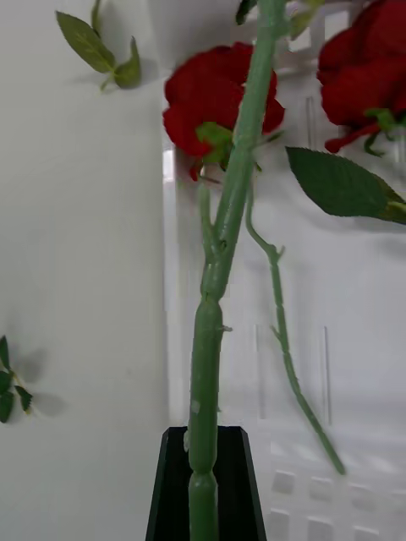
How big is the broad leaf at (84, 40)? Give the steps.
Actual size ~ 7.2 cm
Endpoints: (59, 12), (111, 70)
Size in pixels = sqrt((111 - 59)**2 + (70 - 12)**2) = 78 px
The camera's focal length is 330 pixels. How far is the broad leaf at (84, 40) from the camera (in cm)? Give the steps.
Depth = focal length * actual size / size in pixels = 330 * 7.2 / 78 = 30.5 cm
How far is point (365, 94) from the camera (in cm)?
20.8
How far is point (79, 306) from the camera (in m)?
0.348
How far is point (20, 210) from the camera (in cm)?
38.4
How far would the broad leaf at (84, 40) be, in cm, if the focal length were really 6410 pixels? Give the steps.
Depth = focal length * actual size / size in pixels = 6410 * 7.2 / 78 = 591.7 cm
